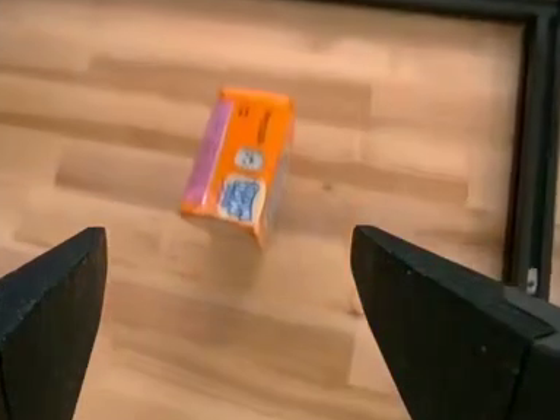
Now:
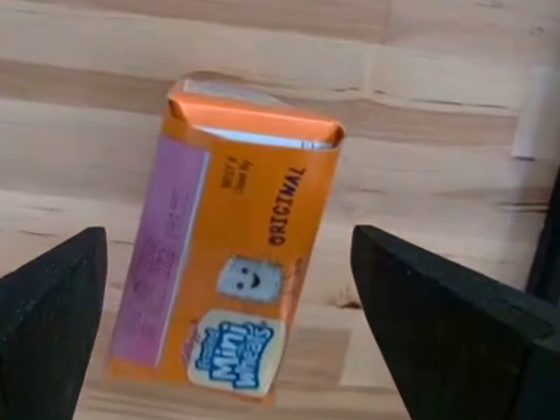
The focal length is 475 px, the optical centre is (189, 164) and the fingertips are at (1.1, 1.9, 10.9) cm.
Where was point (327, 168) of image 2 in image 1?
[285, 115]
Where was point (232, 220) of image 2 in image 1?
[242, 129]
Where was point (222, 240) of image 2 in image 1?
[237, 138]
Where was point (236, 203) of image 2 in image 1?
[244, 121]
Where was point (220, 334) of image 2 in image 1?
[234, 187]
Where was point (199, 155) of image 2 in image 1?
[228, 105]
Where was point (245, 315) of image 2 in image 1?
[246, 177]
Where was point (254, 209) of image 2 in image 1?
[251, 124]
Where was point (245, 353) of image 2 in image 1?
[246, 199]
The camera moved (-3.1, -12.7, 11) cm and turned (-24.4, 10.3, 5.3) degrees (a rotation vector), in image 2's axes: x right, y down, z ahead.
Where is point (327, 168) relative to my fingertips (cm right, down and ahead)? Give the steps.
Match in image 1: (285, 115)
Lens distortion: small
With the camera's turn undone = (285, 115) rotated by (24.4, -10.3, -5.3) degrees = (189, -116)
Disparity in y = -116 - 168 = -284 px
Pixels from centre = -116 - 164 = -280 px
Depth = (focal length * move down - pixels from centre * move ahead) / disparity = (475 * (-12.7) - (-280) * 11) / (-284) = (-6032.5 - (-3080)) / (-284) = -2952.5 / (-284) = 10.4 cm
Right of the camera = (x - centre x) * depth / focal length = (327 - 189) * 10.4 / 475 = 3.0 cm
Down from the camera = (y - centre y) * depth / focal length = (168 - 164) * 10.4 / 475 = 0.1 cm
From the fingertips = (right, down, depth) - fingertips = (3.0, 0.1, 10.4) - (1.1, 1.9, 10.9) = (1.9, -1.8, -0.5) cm
Would closing now pinch that exact spot? no
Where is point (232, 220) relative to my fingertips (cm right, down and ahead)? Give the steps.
Match in image 1: (242, 129)
Lens distortion: small
With the camera's turn undone = (242, 129) rotated by (24.4, -10.3, -5.3) degrees = (142, -96)
Disparity in y = -96 - 220 = -316 px
Pixels from centre = -96 - 164 = -260 px
Depth = (focal length * move down - pixels from centre * move ahead) / disparity = (475 * (-12.7) - (-260) * 11) / (-316) = (-6032.5 - (-2860)) / (-316) = -3172.5 / (-316) = 10.0 cm
Right of the camera = (x - centre x) * depth / focal length = (232 - 189) * 10.0 / 475 = 0.9 cm
Down from the camera = (y - centre y) * depth / focal length = (220 - 164) * 10.0 / 475 = 1.2 cm
From the fingertips = (right, down, depth) - fingertips = (0.9, 1.2, 10.0) - (1.1, 1.9, 10.9) = (-0.2, -0.7, -0.9) cm
Would closing now pinch that exact spot? yes
